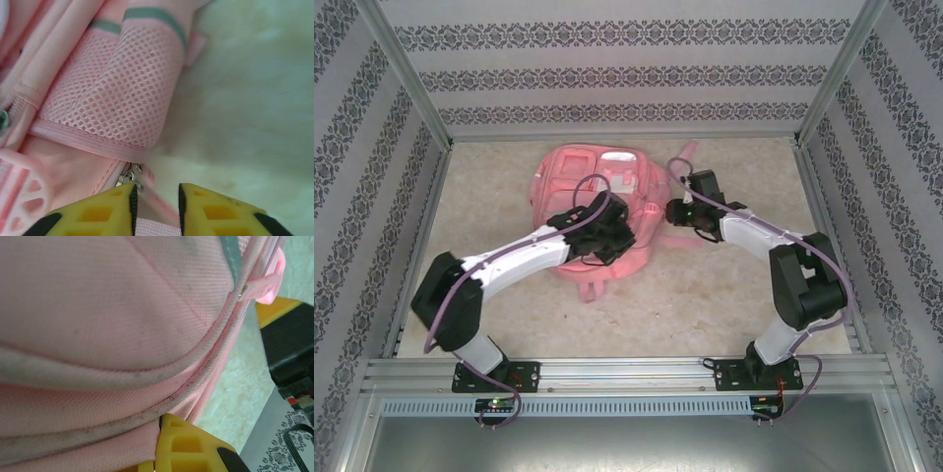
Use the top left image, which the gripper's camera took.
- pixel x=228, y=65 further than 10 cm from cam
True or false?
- true
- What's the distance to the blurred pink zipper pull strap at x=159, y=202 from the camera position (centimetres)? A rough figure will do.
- about 16 cm
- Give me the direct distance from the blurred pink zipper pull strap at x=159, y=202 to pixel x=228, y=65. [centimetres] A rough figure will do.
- about 13 cm
